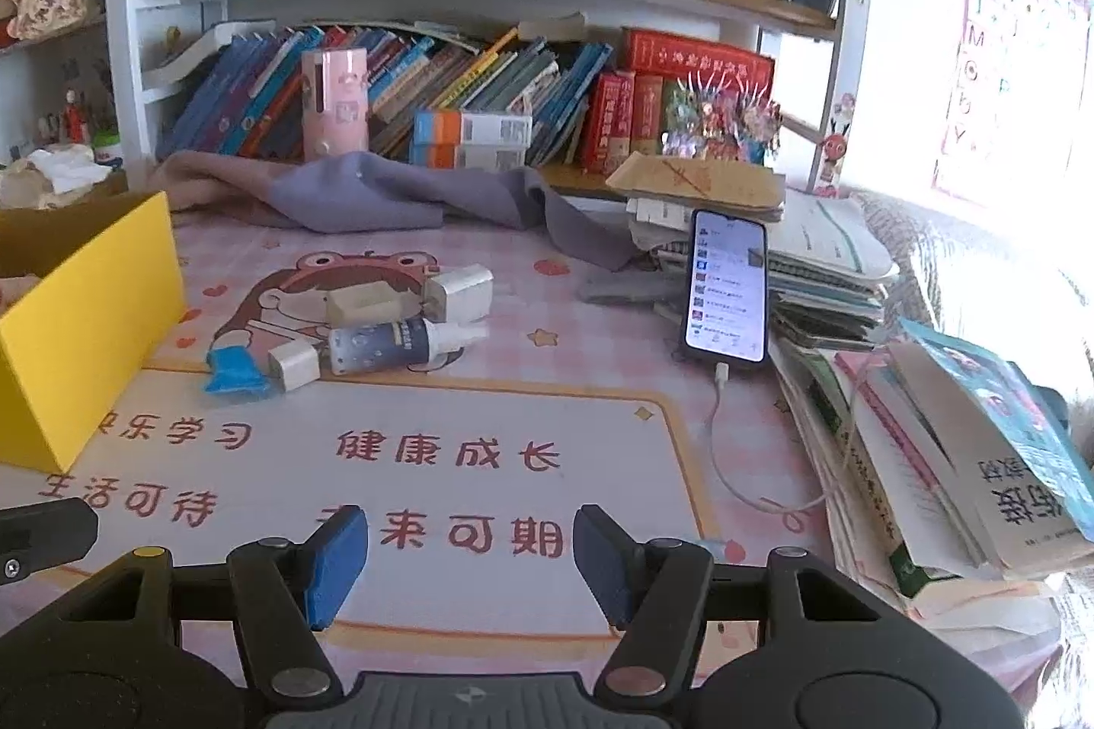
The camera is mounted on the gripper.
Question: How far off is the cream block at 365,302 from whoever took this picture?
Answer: approximately 43.6 cm

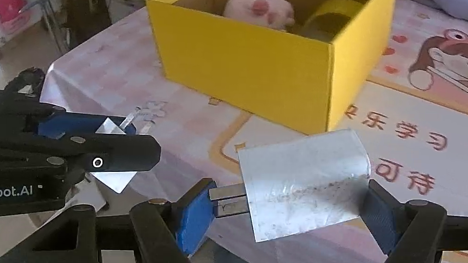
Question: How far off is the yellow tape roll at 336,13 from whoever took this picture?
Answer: approximately 41.9 cm

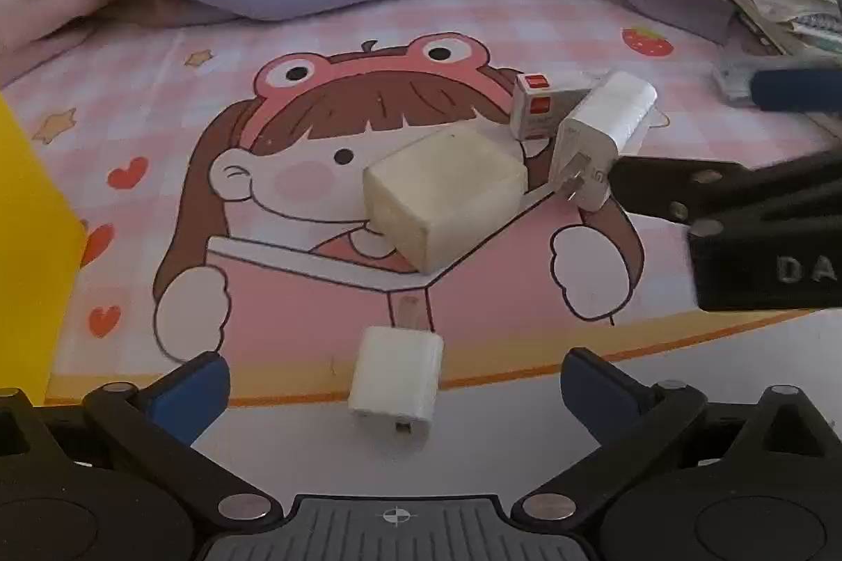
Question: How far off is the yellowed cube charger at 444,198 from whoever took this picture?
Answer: approximately 18.9 cm

